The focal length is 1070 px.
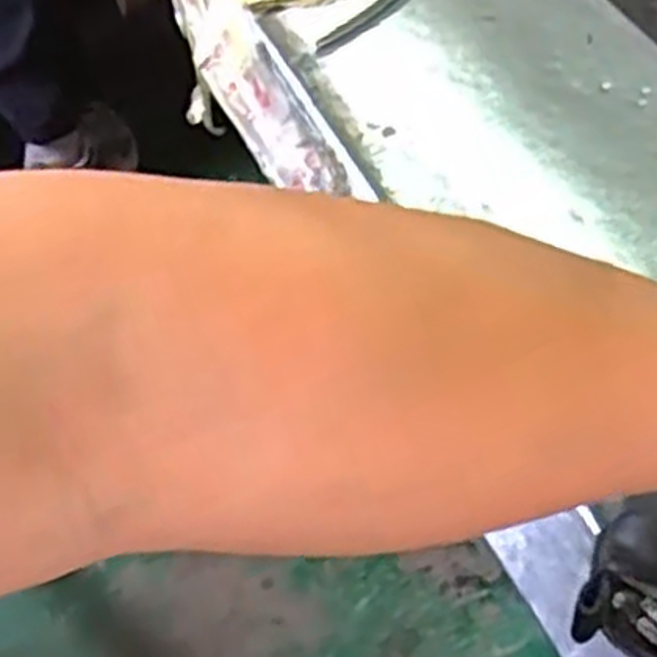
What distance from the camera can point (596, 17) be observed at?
65.9 cm

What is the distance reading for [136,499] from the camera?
0.761 ft

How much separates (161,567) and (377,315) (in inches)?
39.39

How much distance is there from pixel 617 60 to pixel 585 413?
0.422 m

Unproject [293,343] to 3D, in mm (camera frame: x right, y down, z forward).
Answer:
(-7, 3, 229)

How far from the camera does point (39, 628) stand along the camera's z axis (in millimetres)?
1122

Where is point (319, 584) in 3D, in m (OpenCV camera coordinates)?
(-0.008, 0.272, 1.193)

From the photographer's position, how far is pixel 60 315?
21.2 cm

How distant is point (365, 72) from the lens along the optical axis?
62.5cm

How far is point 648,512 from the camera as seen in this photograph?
1.208 ft

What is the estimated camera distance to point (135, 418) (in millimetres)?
220

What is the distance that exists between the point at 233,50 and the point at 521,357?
455 mm

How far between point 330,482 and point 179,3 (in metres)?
0.572

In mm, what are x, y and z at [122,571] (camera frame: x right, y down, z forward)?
(-218, 257, 1197)

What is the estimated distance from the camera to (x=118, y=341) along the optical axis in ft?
0.709

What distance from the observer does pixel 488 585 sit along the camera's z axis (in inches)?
46.89

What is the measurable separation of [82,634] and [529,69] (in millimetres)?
773

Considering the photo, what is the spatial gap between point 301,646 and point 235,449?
0.953m
